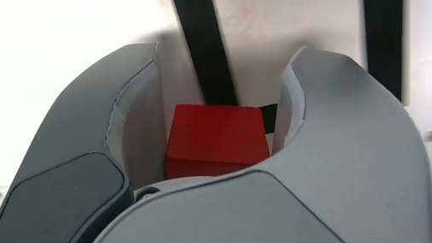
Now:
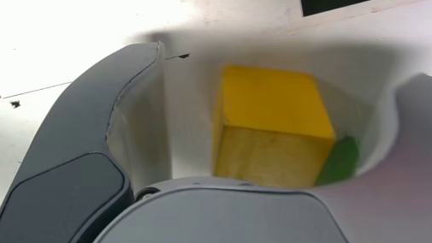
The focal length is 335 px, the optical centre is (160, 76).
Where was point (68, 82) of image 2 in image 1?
hidden
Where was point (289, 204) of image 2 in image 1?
on the gripper
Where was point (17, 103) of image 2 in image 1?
out of view
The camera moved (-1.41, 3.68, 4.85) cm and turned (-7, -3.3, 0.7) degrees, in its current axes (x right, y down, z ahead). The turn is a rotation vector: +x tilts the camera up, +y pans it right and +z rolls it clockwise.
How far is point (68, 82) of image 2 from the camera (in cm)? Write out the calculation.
Match in image 1: hidden, so can't triangulate
Depth ~ 17.2 cm
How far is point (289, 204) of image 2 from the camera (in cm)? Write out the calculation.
Match in image 1: it moves with the camera, so can't triangulate
Depth ~ 5.7 cm
